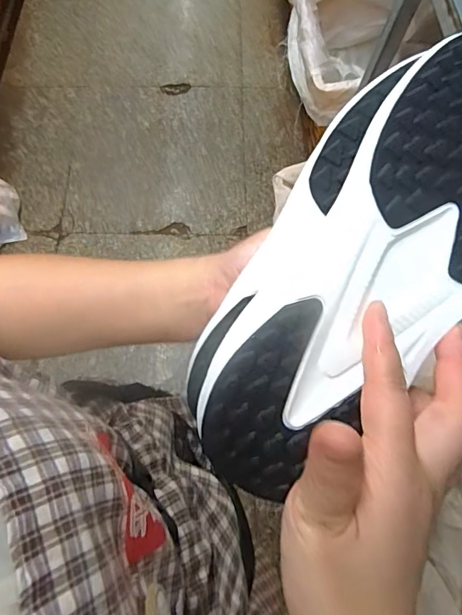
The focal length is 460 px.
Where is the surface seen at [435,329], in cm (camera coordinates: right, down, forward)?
(10.2, 0.5, 25.3)

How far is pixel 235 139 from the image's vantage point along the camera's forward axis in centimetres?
160.0

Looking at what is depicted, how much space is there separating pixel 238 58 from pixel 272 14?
10.25 inches

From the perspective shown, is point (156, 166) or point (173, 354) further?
point (156, 166)

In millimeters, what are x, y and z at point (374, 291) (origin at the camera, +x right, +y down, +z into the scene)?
(71, -13, 243)

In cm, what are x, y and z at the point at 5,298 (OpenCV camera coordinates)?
(-16.9, -1.1, 33.3)

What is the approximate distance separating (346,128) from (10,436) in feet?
0.739

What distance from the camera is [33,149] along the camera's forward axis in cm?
158.9

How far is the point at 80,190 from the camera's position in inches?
62.12

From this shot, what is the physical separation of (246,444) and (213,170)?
1.495 meters

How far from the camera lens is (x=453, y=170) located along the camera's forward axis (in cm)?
23.4

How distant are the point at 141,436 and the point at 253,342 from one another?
0.236 metres

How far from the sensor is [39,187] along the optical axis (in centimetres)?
157.3

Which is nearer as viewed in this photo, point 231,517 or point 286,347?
point 286,347

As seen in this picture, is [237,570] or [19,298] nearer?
[19,298]

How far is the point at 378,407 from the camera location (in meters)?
0.224

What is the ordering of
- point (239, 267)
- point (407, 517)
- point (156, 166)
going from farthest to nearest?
point (156, 166) → point (239, 267) → point (407, 517)

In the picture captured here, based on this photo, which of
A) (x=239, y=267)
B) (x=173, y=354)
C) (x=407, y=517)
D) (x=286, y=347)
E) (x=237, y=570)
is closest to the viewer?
(x=407, y=517)

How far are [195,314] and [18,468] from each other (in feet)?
0.522

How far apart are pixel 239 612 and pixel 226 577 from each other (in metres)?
0.027

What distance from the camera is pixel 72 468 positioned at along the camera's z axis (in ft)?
0.749

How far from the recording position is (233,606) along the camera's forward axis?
0.431 metres

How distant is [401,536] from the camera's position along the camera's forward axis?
20.9 cm
